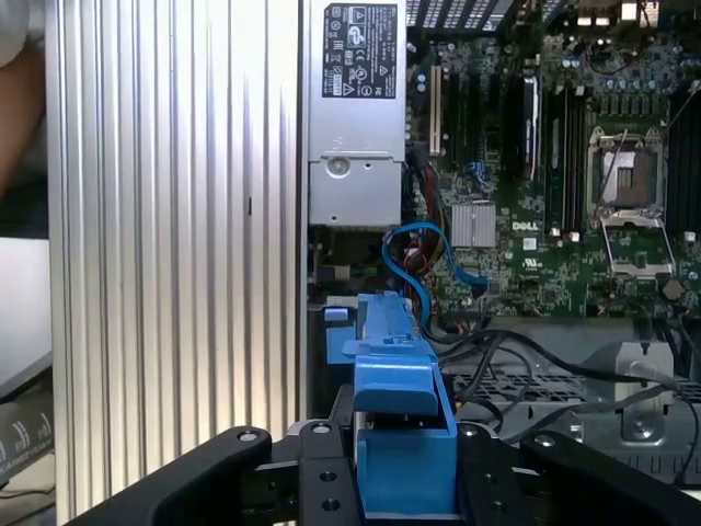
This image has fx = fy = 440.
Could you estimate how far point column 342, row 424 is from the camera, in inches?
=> 4.6 inches
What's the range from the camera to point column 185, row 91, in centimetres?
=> 45.6 centimetres
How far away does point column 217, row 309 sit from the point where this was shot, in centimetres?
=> 46.3 centimetres
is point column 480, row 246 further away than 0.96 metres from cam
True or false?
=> false
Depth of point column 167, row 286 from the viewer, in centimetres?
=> 46.0 centimetres
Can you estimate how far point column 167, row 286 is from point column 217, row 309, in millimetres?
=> 59 millimetres
